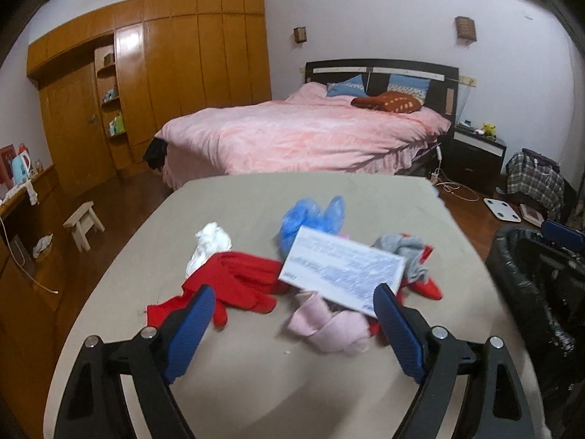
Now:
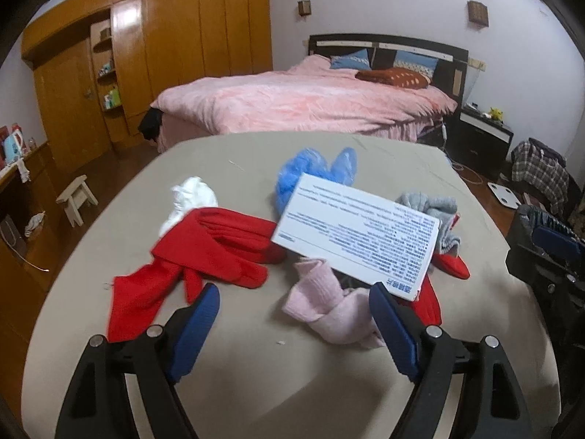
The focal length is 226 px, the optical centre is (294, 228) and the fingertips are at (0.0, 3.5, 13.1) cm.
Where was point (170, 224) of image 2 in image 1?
[196, 263]
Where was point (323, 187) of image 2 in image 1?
[316, 237]
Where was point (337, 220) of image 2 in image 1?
[326, 262]
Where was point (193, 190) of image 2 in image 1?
[212, 235]
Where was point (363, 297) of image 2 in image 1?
[346, 316]
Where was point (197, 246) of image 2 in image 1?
[220, 282]
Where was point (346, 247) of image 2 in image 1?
[334, 281]
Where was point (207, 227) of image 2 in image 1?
[227, 267]
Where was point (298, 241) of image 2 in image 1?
[298, 278]
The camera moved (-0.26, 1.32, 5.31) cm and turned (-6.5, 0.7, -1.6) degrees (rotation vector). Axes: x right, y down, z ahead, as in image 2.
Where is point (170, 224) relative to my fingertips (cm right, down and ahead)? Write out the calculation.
In image 1: (196, 263)
Lens distortion: too large to triangulate
Depth ≈ 18.5 cm
Right of the camera ≈ -11.4 cm
Down from the camera ≈ -0.4 cm
From the fingertips = (right, down, depth) − fingertips = (-11.4, -0.4, 18.5) − (0.0, 3.5, 13.1) = (-11.4, -3.9, 5.4) cm
Between the fingers? no
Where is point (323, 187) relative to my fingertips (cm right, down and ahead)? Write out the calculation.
In image 1: (316, 237)
Lens distortion: small
With the camera's turn undone = (316, 237) rotated by (6.5, -0.7, 1.6) degrees = (313, 212)
Shift in y = 212 − 187 = 25 px
Pixels from centre = 212 − 228 = -16 px
Depth = (focal length × move down − pixels from centre × move ahead) ÷ shift = (226 × 1.32 − (-16) × 5.31) ÷ 25 = (298.32 − (-84.96)) ÷ 25 = 383.28 ÷ 25 = 15.3 cm
Right of the camera = (x − centre x) × depth ÷ focal length = (323 − 294) × 15.3 ÷ 226 = 2.0 cm
Down from the camera = (y − centre y) × depth ÷ focal length = (187 − 228) × 15.3 ÷ 226 = -2.8 cm
From the fingertips = (right, down, depth) − fingertips = (2.0, -2.8, 15.3) − (0.0, 3.5, 13.1) = (2.0, -6.3, 2.2) cm
Between the fingers? no
